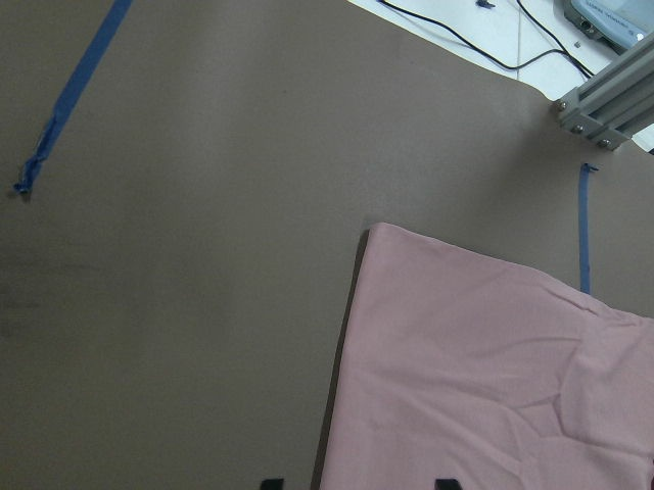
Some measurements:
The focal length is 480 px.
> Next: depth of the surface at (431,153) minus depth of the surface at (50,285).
~128 millimeters
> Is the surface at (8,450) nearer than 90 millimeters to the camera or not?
No
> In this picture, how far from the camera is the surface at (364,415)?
~283 millimeters
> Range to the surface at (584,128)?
~435 millimeters
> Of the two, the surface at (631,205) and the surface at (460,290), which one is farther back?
The surface at (631,205)
